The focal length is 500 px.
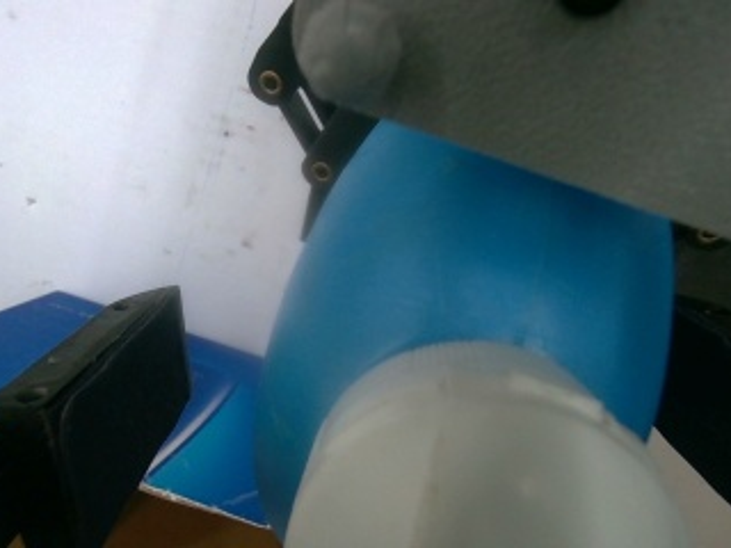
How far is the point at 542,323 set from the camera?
6.5 centimetres

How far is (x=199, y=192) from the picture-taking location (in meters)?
0.346

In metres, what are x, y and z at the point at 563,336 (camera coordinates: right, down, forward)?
(0.026, 0.008, 0.065)

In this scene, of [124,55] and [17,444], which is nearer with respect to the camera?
[17,444]

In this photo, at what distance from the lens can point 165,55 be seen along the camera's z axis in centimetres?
32.7

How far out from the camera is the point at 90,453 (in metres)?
0.069

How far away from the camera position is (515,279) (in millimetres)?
66

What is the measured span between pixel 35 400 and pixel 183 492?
17.5 cm

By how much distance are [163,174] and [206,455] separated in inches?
7.83

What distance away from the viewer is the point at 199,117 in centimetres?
33.5

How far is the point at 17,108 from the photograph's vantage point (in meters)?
0.334

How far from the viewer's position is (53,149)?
0.340 meters

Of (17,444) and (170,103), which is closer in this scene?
(17,444)

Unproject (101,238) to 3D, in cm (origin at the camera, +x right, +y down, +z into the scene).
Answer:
(-19.0, -2.5, 35.4)

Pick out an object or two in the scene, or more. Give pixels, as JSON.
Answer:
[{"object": "bottle", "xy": [469, 275]}]

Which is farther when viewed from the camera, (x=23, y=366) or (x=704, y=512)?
(x=704, y=512)

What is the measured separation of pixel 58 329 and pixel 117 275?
2.52 inches
